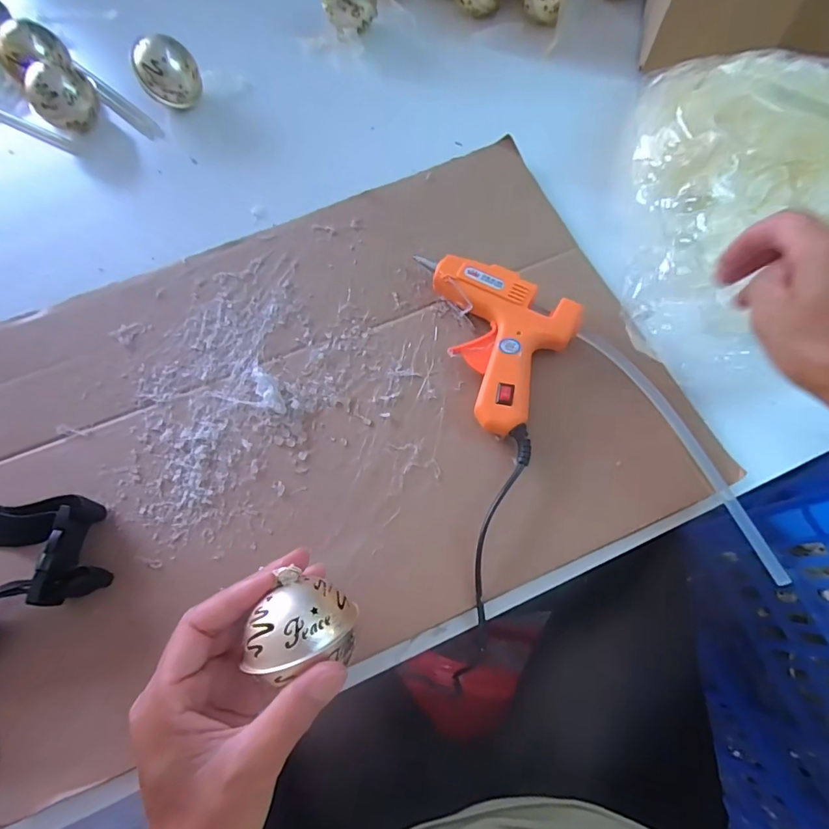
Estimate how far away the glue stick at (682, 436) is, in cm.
31.8
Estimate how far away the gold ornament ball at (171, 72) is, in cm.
43.4
